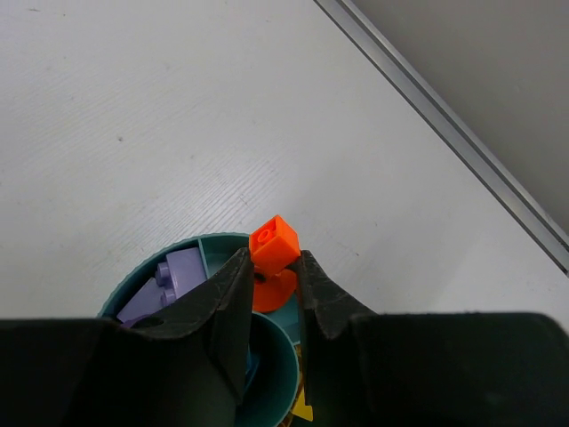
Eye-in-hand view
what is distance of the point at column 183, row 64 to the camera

32.6 centimetres.

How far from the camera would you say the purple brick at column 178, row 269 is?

19.7 centimetres.

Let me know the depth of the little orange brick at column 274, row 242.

13.5 centimetres.

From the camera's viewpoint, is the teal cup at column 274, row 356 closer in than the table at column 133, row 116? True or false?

True.

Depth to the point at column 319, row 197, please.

33.4 centimetres.

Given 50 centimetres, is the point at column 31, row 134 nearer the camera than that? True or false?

True.

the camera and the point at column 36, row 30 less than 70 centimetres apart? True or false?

True.

